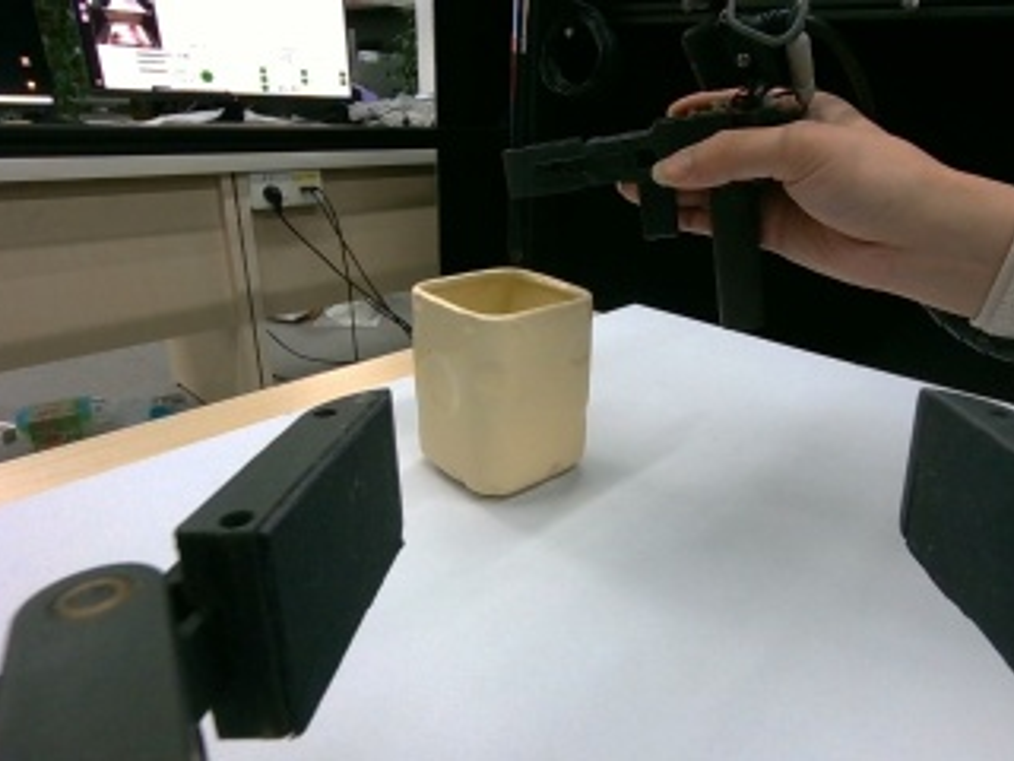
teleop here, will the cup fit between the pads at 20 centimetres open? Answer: yes
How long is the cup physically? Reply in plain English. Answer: It measures roughly 13.9 centimetres.
